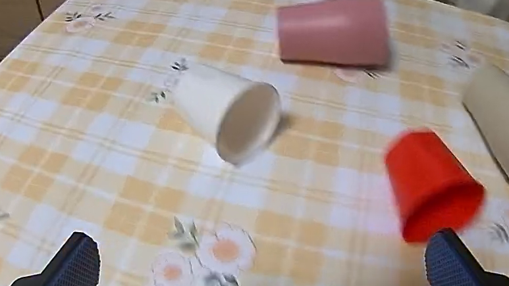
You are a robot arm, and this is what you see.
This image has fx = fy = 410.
Suppose the pink cup located at <332, 30> were placed in the red cup located at <431, 183>'s spot. Would it appear larger in the camera image than it does now?
Options: yes | no
yes
Moving the center of a region of interest from the red cup located at <431, 183> over to the pink cup located at <332, 30>, is the horizontal move to the left or right?
Options: right | left
left
Imagine wiping the image blank with a sideways stroke beginning at the left border. Does the red cup located at <431, 183> vanish ahead of the centre point?
Options: no | yes
no
Of the pink cup located at <332, 30> and the red cup located at <431, 183>, is the pink cup located at <332, 30> the one that isn't nearer the camera?
Options: no | yes
yes
From the camera's view, the space between the pink cup located at <332, 30> and the white cup located at <226, 111> lies on which side of the white cup located at <226, 111>, right or left?
Options: right | left
right
